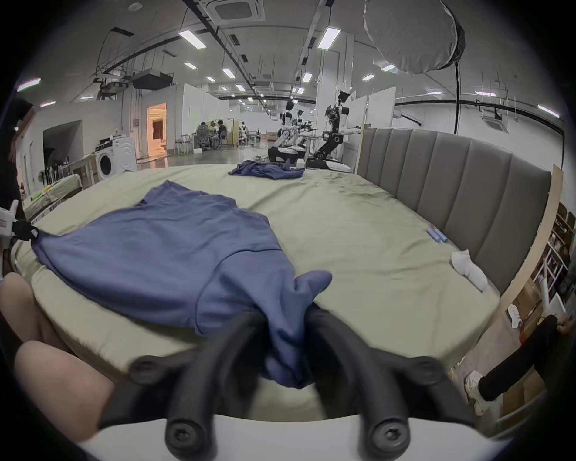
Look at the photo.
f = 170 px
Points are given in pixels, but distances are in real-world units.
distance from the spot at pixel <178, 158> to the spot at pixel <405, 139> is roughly 6.16m
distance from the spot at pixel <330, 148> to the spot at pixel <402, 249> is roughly 2.54m
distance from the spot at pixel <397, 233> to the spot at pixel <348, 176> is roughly 0.70m
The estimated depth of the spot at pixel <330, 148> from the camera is 2.47m.
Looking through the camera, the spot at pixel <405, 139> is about 0.61m away.
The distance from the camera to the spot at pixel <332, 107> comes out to 2.15m.
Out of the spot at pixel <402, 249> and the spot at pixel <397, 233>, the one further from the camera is the spot at pixel <397, 233>.
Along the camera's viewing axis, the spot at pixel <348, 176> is 1.02m out.
